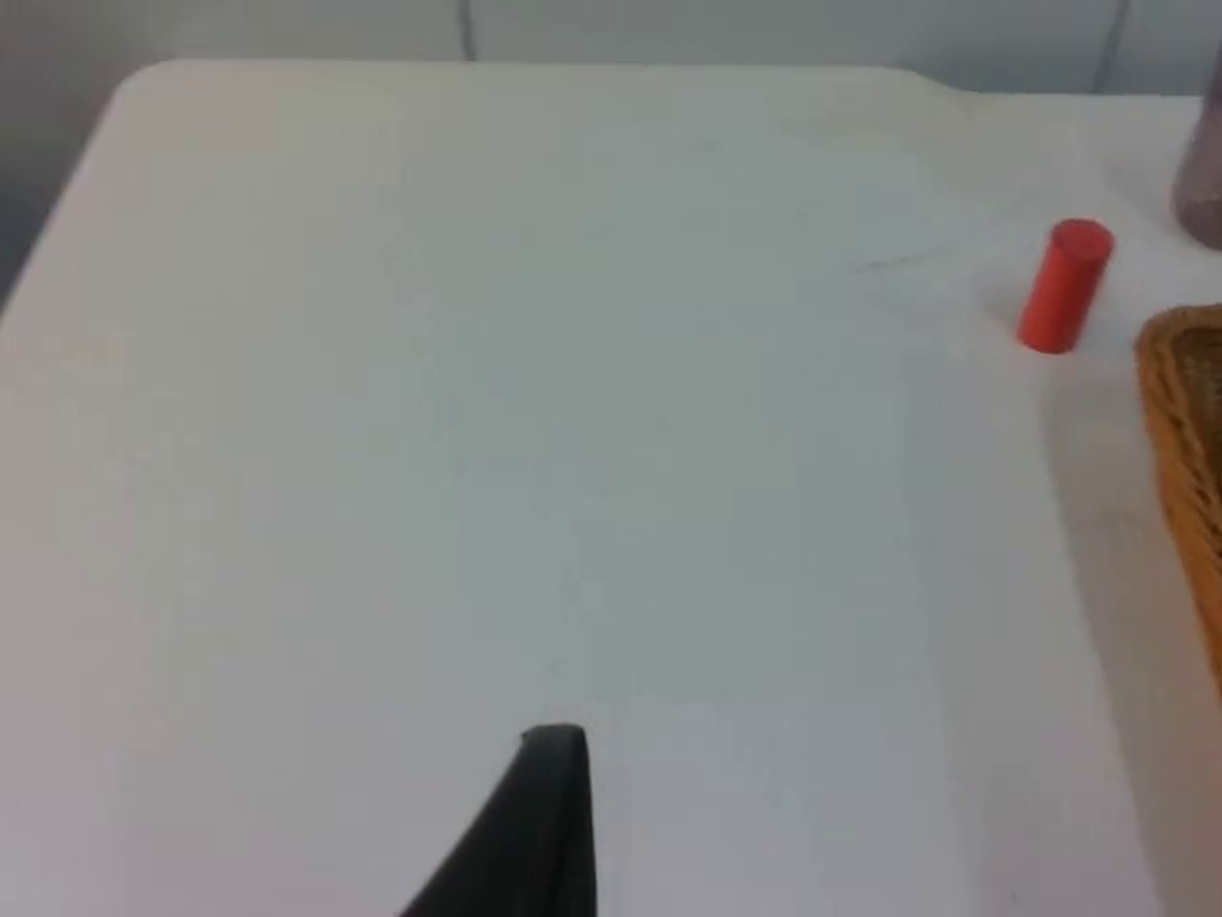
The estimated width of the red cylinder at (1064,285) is 3 centimeters.
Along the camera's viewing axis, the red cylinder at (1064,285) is 56 centimeters out.
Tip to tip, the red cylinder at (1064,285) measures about 7 centimeters.
